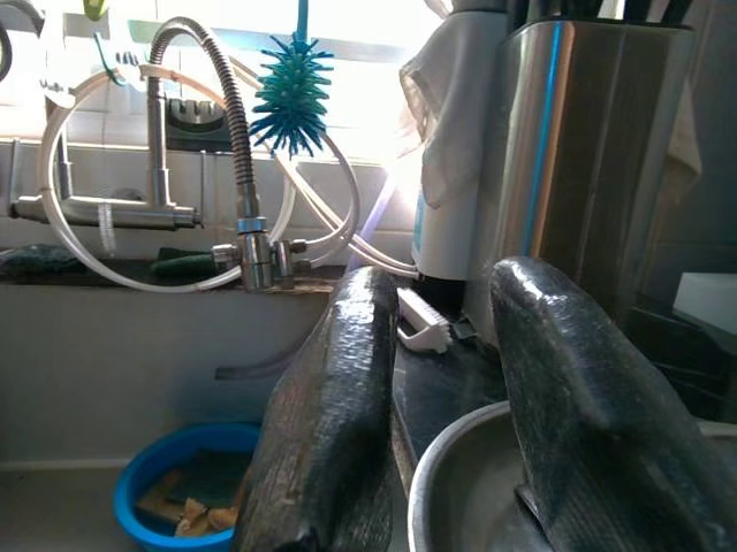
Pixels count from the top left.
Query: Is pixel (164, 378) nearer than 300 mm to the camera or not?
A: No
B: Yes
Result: A
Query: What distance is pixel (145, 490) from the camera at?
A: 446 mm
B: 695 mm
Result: A
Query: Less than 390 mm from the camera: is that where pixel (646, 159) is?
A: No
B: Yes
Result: B
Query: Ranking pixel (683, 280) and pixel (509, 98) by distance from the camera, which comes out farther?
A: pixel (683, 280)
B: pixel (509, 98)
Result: A
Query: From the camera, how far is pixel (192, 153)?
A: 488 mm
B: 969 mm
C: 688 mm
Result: A
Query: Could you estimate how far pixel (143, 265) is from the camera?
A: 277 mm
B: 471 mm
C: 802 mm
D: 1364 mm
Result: B
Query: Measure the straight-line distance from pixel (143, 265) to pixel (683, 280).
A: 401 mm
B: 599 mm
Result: B
